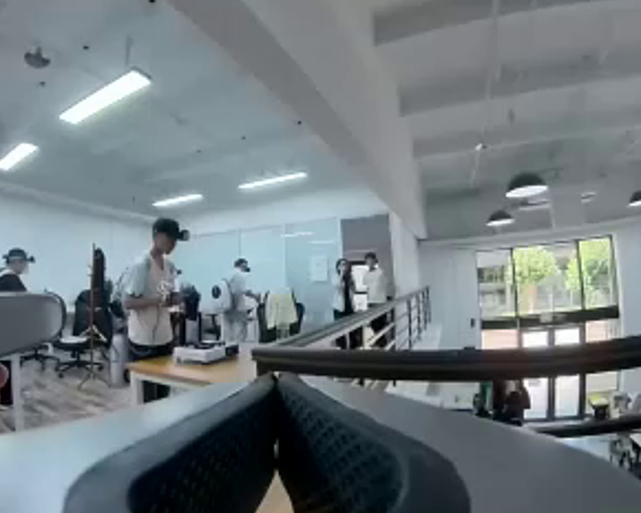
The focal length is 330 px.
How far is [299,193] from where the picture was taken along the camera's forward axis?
6.034 metres

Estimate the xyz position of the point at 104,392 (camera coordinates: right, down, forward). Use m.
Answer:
(-2.388, 1.622, 3.261)

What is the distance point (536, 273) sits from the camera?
20.707 feet

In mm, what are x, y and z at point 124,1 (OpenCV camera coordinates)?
(-1724, -2270, 2155)

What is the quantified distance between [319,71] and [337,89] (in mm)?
302

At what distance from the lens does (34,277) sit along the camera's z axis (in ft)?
14.458

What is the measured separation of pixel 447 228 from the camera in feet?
21.992

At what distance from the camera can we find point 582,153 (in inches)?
215.43

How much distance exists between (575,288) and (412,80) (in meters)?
5.334

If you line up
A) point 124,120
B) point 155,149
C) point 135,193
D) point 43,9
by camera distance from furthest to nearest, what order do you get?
point 135,193 > point 155,149 > point 124,120 > point 43,9

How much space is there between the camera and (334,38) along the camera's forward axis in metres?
2.006

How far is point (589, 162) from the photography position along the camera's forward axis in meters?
5.555

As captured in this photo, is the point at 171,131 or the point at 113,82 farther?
the point at 171,131

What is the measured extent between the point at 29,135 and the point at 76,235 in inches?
76.97

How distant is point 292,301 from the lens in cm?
365.4

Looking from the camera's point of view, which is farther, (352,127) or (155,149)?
(155,149)

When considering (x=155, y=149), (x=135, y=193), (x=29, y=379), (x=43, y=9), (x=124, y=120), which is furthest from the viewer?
(x=135, y=193)

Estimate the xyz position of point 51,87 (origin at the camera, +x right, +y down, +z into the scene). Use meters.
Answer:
(-3.372, -2.071, 3.072)

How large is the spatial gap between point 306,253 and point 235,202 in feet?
5.667

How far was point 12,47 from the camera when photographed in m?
2.242

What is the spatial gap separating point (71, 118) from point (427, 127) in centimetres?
490.3

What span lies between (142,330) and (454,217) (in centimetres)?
621.3
